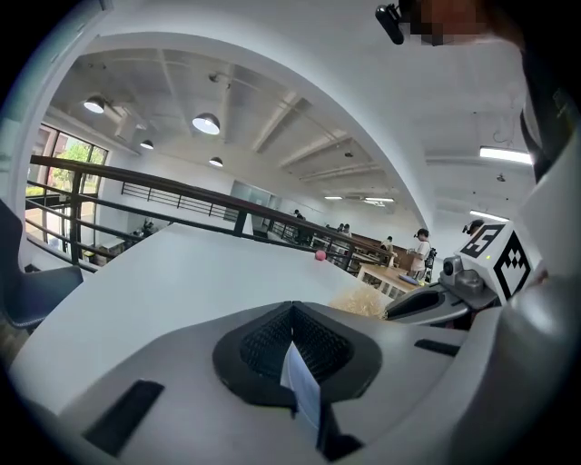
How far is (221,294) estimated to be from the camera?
27.0cm

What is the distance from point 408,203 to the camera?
233.5 centimetres

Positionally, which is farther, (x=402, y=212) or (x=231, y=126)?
(x=402, y=212)

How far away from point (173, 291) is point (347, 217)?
271.20 inches

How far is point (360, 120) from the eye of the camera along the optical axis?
1.15 metres

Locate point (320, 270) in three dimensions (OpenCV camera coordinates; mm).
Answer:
(161, 194, 708)

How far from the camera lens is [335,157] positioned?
4.23 m

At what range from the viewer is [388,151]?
1464 mm

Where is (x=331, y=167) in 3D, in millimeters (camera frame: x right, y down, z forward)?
(1641, -2653, 5028)

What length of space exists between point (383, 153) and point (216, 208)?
20.369 feet

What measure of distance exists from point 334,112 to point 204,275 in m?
1.72

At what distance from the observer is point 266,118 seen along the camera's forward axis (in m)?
3.39

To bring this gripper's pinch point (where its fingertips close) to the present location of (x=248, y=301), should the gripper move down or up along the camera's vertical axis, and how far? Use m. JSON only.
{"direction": "down", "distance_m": 0.099}

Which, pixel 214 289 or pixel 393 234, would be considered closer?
pixel 214 289

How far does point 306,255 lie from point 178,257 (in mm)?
765

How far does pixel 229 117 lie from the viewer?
347.8cm

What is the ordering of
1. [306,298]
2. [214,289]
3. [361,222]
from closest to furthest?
[214,289] < [306,298] < [361,222]

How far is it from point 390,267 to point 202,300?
8.663 ft

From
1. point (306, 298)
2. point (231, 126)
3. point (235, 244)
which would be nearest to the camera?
point (306, 298)

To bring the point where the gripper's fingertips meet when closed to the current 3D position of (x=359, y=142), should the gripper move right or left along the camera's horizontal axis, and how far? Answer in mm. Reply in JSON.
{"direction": "right", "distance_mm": 852}

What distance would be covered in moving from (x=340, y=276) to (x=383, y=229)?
227.33 inches

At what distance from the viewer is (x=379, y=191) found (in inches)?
184.53

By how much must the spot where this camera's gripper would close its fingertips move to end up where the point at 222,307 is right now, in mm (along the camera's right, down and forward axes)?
(-141, 91, 124)

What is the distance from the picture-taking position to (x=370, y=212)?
564.5 centimetres

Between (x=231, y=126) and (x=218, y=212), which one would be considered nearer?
(x=231, y=126)

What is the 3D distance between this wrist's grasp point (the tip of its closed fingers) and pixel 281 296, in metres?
0.27

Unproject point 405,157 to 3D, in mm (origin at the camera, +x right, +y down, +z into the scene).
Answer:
(1933, -1291, 1729)
